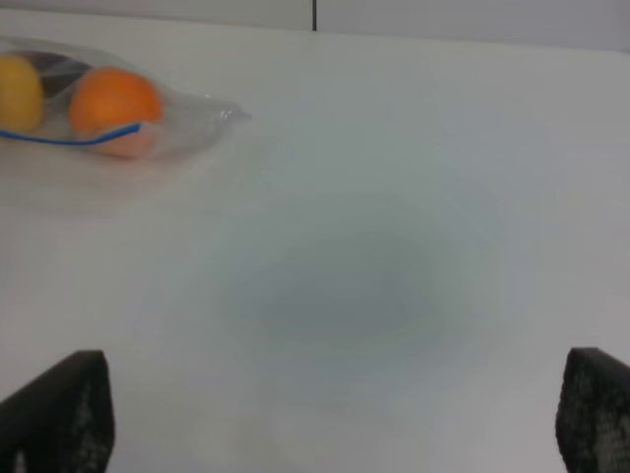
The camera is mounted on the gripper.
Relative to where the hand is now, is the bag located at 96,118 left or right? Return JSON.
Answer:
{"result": "left"}
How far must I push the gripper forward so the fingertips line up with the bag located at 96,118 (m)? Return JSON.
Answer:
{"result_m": 0.378}
